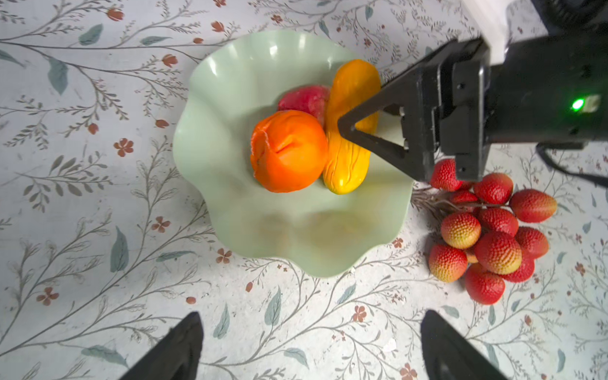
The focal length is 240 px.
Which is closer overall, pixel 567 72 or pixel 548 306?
pixel 567 72

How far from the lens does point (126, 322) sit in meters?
0.203

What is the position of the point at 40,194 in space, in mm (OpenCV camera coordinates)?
(-218, 3, 211)

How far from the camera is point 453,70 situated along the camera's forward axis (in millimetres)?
130

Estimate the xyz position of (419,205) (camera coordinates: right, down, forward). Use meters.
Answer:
(0.148, 0.018, 0.310)

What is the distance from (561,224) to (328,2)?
48.4cm

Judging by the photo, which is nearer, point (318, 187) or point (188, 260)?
point (188, 260)

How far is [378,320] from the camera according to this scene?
0.257 metres

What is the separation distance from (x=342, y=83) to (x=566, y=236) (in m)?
0.427

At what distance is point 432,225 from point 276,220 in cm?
19.9

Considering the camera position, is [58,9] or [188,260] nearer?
[188,260]

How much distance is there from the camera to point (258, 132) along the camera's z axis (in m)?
0.216

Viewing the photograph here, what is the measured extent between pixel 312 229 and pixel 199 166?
11.7cm

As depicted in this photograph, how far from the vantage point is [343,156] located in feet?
0.770

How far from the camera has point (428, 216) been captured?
0.309m

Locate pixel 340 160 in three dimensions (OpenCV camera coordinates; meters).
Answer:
(0.036, -0.027, 0.236)

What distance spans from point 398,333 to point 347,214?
129 mm

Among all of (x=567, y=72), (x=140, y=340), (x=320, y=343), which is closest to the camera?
(x=567, y=72)

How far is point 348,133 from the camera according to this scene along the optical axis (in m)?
0.200

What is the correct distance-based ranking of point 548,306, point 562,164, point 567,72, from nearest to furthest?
1. point 567,72
2. point 548,306
3. point 562,164

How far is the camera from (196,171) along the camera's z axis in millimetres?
197

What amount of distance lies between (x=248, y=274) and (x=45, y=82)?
252 millimetres

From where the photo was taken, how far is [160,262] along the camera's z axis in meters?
0.220
